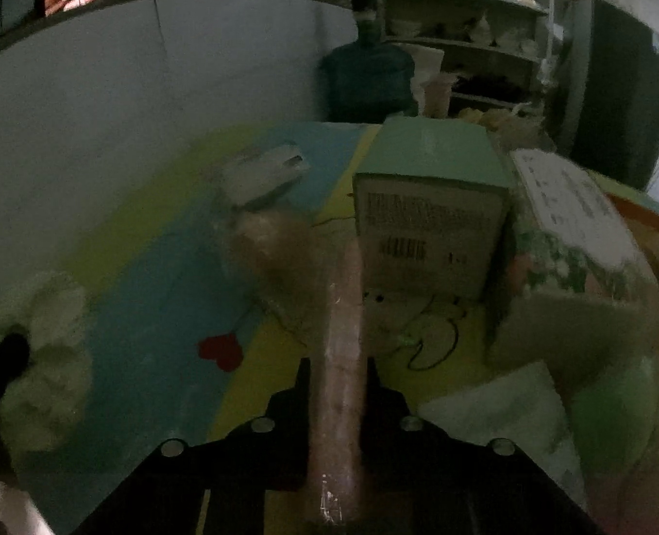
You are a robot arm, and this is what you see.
(1) From where the camera is, is point x=393, y=517 the more distant one compared to point x=441, y=137?
A. Yes
B. No
Solution: B
(2) depth check: point x=502, y=75 vs point x=527, y=294, which is farther
A. point x=527, y=294
B. point x=502, y=75
Solution: B
(3) depth from camera for point x=285, y=378
A. 18.5 centimetres
B. 8.2 centimetres
C. 27.8 centimetres
D. 12.3 centimetres
Solution: D
(4) How far is point x=301, y=252 from me, looking through this camera?
A. 33.1 centimetres
B. 21.9 centimetres
C. 14.5 centimetres
D. 9.6 centimetres
Solution: C
(5) What is the distance between the camera and point x=434, y=516?
A. 2.4 centimetres
B. 4.4 centimetres
Solution: B
(6) Estimate, in the real 3D scene, the distance from point x=285, y=378 to point x=502, y=75.
A. 212.6 centimetres
B. 312.8 centimetres
Solution: A
(7) What's the length of the vector from point x=434, y=516 to point x=527, y=294?
A. 11.5 centimetres
B. 7.3 centimetres
Solution: B
